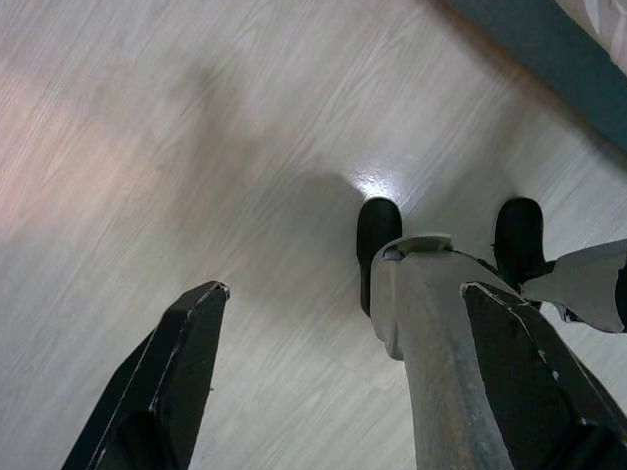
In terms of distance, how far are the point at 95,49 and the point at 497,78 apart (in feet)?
2.008

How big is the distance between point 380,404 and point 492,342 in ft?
2.013

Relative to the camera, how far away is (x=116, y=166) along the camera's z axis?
0.636 m

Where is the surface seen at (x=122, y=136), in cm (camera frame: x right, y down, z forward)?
(-29.6, -15.3, 63.1)

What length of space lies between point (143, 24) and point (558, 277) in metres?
0.675

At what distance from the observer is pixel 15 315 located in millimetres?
660

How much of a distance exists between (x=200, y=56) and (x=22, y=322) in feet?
1.678

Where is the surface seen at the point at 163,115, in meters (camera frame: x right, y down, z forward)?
(-0.230, -0.183, 0.625)

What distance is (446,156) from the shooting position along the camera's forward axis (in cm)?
61.6

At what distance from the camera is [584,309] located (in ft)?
1.378

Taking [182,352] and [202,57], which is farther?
[202,57]

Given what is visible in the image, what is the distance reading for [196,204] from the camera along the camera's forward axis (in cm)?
63.8

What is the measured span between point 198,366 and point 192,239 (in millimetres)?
571

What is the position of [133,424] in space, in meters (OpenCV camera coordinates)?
(-0.029, 0.031, 0.066)

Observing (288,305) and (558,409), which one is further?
(288,305)

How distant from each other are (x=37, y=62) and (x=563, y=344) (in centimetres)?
78.1

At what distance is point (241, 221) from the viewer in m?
0.630

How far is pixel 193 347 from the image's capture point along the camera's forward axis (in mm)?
83

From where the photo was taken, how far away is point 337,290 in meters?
0.639

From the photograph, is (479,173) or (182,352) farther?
(479,173)

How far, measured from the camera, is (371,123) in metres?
0.615
